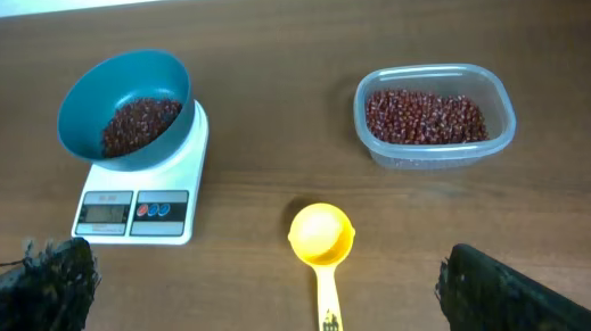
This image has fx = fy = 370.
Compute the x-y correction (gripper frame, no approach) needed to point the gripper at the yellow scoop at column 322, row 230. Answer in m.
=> right by 0.052 m and down by 0.192 m
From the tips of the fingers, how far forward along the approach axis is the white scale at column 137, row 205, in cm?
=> around 29.8 cm
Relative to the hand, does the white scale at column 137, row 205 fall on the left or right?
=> left
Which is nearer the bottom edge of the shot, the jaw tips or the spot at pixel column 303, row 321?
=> the spot at pixel column 303, row 321
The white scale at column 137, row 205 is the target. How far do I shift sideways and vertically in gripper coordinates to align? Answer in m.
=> left by 0.168 m and down by 0.206 m
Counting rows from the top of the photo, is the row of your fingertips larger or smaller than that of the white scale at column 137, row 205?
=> larger
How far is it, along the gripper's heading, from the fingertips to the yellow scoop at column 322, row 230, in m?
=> around 0.238 m
